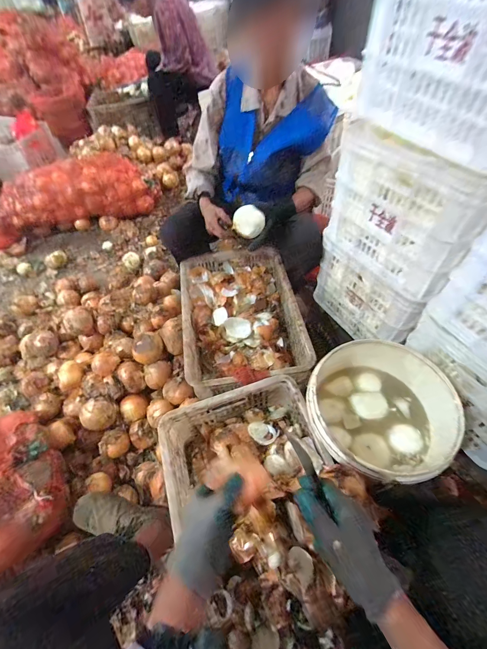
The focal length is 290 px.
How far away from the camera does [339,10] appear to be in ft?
6.504

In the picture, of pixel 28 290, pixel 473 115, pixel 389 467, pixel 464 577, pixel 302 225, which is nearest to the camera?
pixel 473 115

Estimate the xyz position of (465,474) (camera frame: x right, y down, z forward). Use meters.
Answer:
(0.590, 0.399, 0.777)

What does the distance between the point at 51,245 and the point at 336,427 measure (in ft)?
5.507

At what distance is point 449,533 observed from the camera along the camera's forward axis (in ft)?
2.572

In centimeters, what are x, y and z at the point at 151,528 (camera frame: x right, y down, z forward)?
(-22.9, 50.4, 72.3)

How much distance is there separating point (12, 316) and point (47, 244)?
51.5 centimetres

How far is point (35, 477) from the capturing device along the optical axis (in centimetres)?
71.6

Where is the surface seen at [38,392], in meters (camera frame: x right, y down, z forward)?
(-0.651, 0.216, 0.929)

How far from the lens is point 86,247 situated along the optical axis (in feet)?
5.120

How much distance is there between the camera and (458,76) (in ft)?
1.418

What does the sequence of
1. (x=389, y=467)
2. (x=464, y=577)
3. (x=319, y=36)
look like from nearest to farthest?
1. (x=389, y=467)
2. (x=464, y=577)
3. (x=319, y=36)

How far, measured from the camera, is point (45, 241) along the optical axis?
1.578 m

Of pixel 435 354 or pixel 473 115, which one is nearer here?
pixel 473 115

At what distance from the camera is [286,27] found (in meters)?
0.747

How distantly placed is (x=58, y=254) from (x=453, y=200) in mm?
1591

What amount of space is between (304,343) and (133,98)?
2.203m

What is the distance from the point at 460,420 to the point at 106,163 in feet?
6.219

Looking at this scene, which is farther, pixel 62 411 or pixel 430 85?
pixel 62 411

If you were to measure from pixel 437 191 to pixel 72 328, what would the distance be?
1.097m

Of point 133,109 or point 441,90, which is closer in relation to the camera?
point 441,90

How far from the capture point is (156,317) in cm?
101.8

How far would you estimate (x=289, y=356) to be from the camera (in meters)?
1.032
